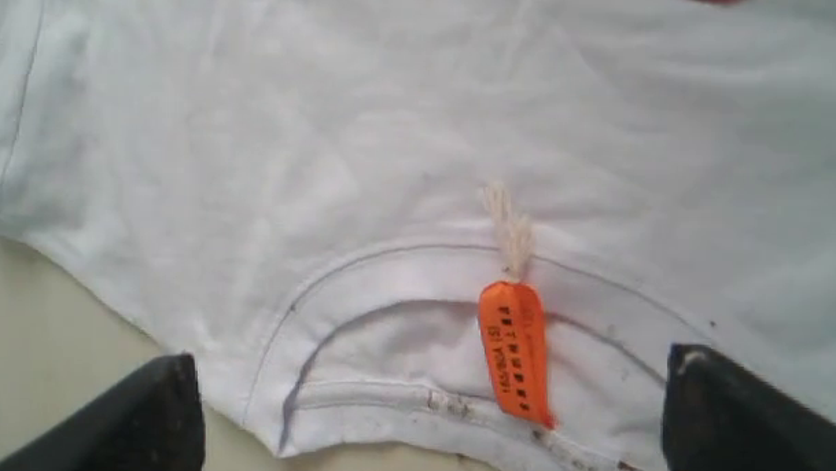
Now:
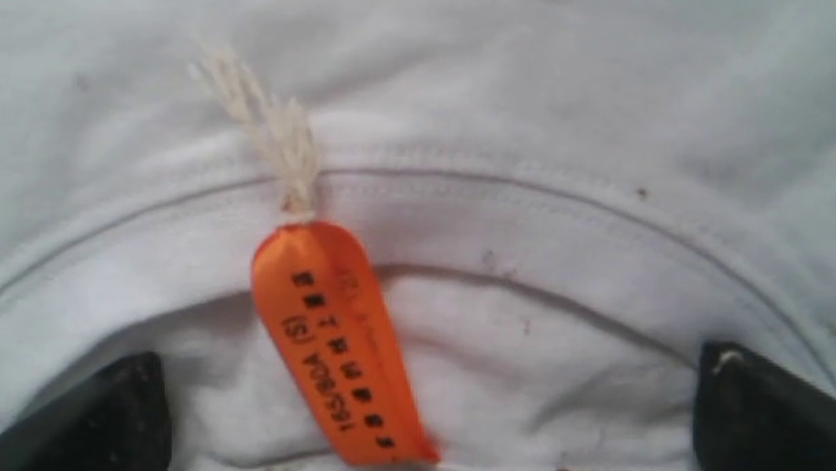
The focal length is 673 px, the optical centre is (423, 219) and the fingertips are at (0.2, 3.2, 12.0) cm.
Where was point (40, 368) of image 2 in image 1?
[364, 304]
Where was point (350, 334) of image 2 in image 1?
[521, 344]
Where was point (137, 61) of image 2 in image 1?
[455, 174]
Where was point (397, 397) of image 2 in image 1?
[537, 385]
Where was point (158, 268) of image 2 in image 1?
[434, 276]
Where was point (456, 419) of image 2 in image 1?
[569, 410]
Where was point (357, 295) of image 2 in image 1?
[530, 325]
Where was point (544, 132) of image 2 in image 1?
[660, 272]
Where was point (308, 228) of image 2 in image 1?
[513, 286]
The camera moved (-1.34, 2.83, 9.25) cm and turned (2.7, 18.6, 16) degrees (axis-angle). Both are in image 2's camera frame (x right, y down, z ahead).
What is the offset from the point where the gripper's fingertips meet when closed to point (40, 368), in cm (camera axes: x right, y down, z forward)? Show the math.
Match in image 1: (364, 304)
Lens distortion: small
With the camera's turn undone = (364, 304) rotated by (-2.7, -18.6, -16) degrees = (165, 391)
Parallax in x = 165 − 40 = 125 px
Pixels from centre = 165 − 423 = -258 px
Depth = (focal length × move right − pixels from centre × move ahead) / parallax = (673 × (-1.34) − (-258) × 9.25) / 125 = (-901.82 − (-2386.5)) / 125 = 1484.68 / 125 = 11.9 cm
Right of the camera = (x − centre x) × depth / focal length = (40 − 423) × 11.9 / 673 = -6.8 cm
Down from the camera = (y − centre y) × depth / focal length = (368 − 219) × 11.9 / 673 = 2.6 cm
From the fingertips = (right, down, depth) − fingertips = (-6.8, 2.6, 11.9) − (0.2, 3.2, 12.0) = (-7.0, -0.6, -0.1) cm
Is that point where the fingertips would close? no
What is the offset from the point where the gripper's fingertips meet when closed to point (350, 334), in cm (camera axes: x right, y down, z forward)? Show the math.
Match in image 1: (521, 344)
Lens distortion: small
With the camera's turn undone = (521, 344) rotated by (-2.7, -18.6, -16) degrees = (339, 375)
Parallax in y = 375 − 334 = 41 px
Pixels from centre = 375 − 219 = 156 px
Depth = (focal length × move down − pixels from centre × move ahead) / parallax = (673 × 2.83 − 156 × 9.25) / 41 = (1904.59 − 1443) / 41 = 461.59 / 41 = 11.3 cm
Right of the camera = (x − centre x) × depth / focal length = (350 − 423) × 11.3 / 673 = -1.2 cm
Down from the camera = (y − centre y) × depth / focal length = (334 − 219) × 11.3 / 673 = 1.9 cm
From the fingertips = (right, down, depth) − fingertips = (-1.2, 1.9, 11.3) − (0.2, 3.2, 12.0) = (-1.4, -1.3, -0.7) cm
Is that point where the fingertips would close? maybe
